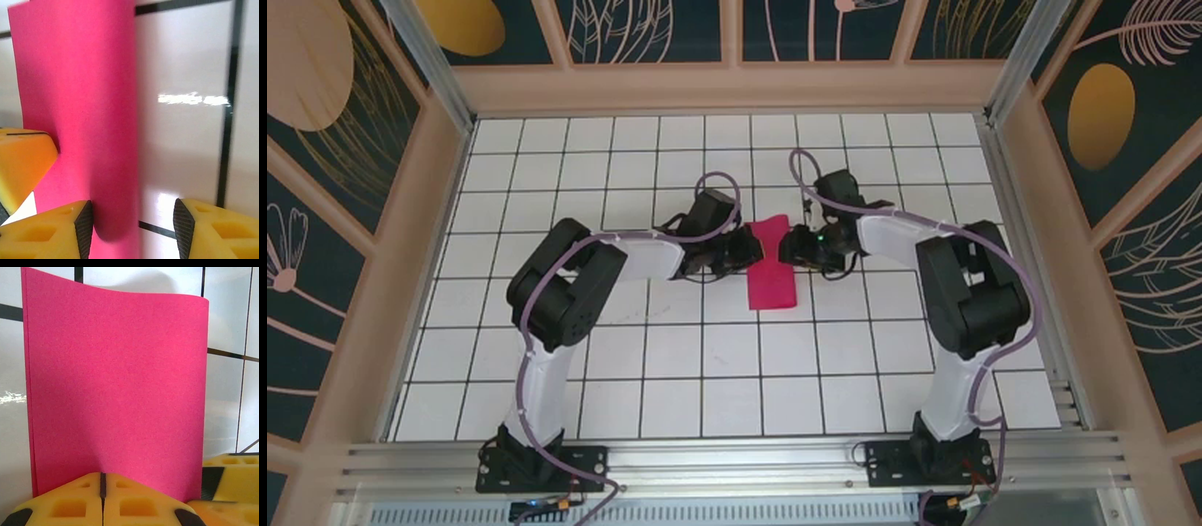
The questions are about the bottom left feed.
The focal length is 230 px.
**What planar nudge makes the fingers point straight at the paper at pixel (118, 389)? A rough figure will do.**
right by 1 cm; up by 3 cm

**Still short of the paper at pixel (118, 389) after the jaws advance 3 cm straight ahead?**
no

